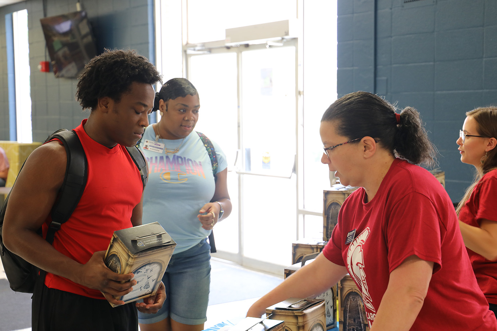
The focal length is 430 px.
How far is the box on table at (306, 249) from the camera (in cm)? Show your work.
Edge pixels: (291, 259), (326, 241)
Actual span ≈ 19.6 cm
Apparent span = √((326 - 291)² + (259 - 241)²) = 39 px
Depth = focal length × actual span / apparent span = 430 × 19.6 / 39 = 216.1 cm
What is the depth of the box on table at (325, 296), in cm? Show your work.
Edge pixels: (294, 264), (336, 326)
Actual span ≈ 30.1 cm
Apparent span = √((336 - 294)² + (326 - 264)²) = 75 px
Depth = focal length × actual span / apparent span = 430 × 30.1 / 75 = 172.6 cm
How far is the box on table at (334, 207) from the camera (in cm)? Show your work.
Edge pixels: (352, 186), (323, 239)
Actual span ≈ 30.1 cm
Apparent span = √((352 - 323)² + (239 - 186)²) = 60 px
Depth = focal length × actual span / apparent span = 430 × 30.1 / 60 = 215.7 cm
